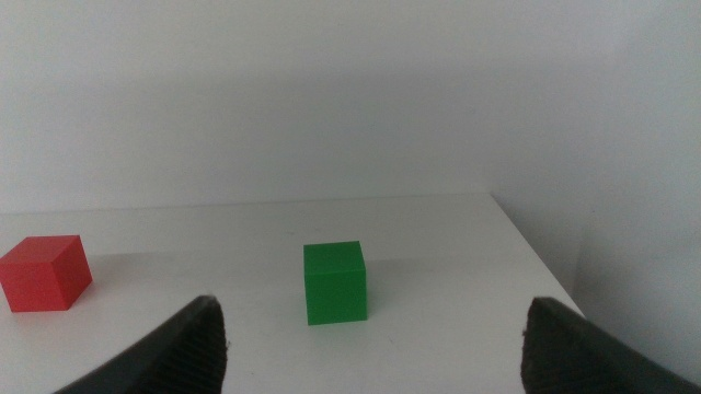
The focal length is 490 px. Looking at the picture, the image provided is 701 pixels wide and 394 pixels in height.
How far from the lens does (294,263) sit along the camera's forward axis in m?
0.508

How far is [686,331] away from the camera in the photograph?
50.0cm

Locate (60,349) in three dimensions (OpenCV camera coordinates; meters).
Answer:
(-0.225, 0.120, 0.396)

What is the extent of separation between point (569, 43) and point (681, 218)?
9.25 inches

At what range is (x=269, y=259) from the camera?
1.695ft

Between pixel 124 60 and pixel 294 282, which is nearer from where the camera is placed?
pixel 294 282

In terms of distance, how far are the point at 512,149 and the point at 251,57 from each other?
347 millimetres

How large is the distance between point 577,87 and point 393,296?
0.369 m

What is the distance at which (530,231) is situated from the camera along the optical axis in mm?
690

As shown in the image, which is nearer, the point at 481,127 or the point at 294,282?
the point at 294,282

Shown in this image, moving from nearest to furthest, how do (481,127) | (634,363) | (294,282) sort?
(634,363) → (294,282) → (481,127)

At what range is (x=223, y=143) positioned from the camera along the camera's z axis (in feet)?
2.053

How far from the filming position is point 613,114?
0.604 m

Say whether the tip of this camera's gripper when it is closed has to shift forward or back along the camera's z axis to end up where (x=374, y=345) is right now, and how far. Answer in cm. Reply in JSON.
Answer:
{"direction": "forward", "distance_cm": 26.7}

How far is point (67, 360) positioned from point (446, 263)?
34.1 centimetres

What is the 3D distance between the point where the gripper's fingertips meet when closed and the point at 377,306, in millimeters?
321

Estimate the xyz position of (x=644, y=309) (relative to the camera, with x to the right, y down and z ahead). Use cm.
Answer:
(34.3, 12.5, 56.6)

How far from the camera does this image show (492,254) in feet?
1.670

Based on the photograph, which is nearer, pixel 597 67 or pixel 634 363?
pixel 634 363

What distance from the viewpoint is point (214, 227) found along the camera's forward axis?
0.594m

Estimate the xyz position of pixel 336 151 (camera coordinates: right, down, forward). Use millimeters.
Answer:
(-8, -62, 634)

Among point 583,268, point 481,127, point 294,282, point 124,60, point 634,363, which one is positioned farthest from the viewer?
point 583,268

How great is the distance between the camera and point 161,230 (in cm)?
59.0

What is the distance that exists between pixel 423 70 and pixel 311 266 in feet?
1.023

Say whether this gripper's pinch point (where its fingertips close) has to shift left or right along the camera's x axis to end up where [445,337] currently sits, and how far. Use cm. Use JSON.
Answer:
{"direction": "right", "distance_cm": 7.3}

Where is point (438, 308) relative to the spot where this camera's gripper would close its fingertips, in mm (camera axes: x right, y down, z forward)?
(75, 62, 309)

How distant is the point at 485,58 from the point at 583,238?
0.292 metres
